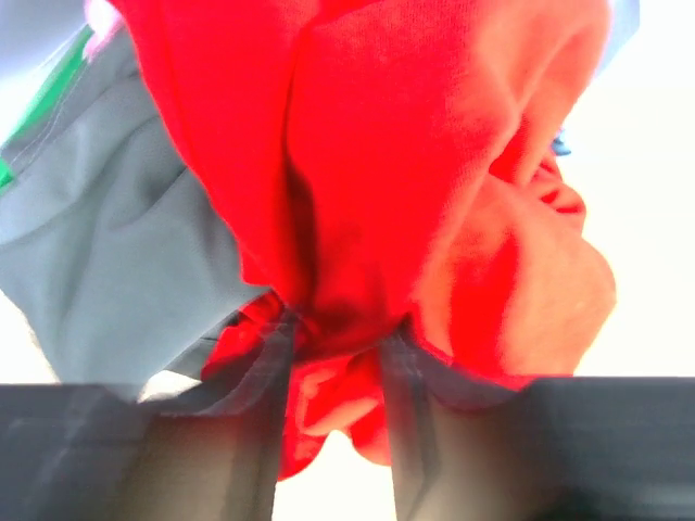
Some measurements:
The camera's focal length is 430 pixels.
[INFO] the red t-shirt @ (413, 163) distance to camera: 3.9 in
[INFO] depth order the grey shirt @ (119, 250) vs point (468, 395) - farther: The grey shirt @ (119, 250)
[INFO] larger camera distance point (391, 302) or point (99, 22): Point (99, 22)
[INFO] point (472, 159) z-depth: 3.8 in
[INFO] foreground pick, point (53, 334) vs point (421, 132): Point (421, 132)
